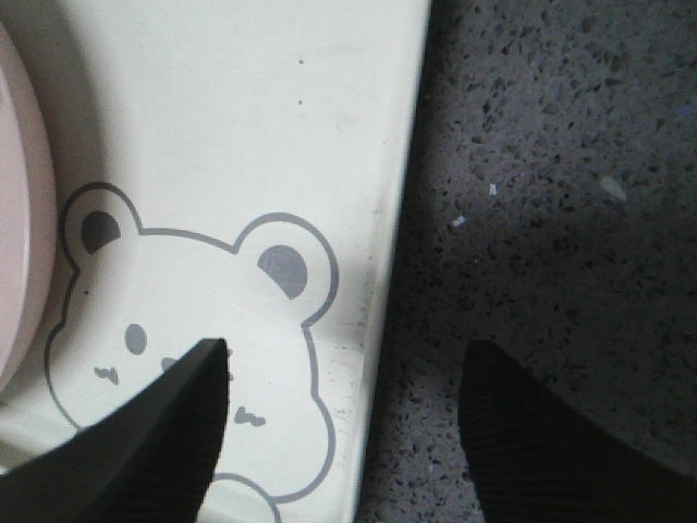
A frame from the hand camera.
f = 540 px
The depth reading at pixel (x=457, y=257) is 14.7 centimetres.
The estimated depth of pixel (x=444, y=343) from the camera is 15.1 centimetres.
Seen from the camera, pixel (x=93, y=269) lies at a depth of 19.1 centimetres.
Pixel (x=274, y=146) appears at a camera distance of 16.0 centimetres.
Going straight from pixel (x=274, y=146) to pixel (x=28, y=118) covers 7.6 centimetres.
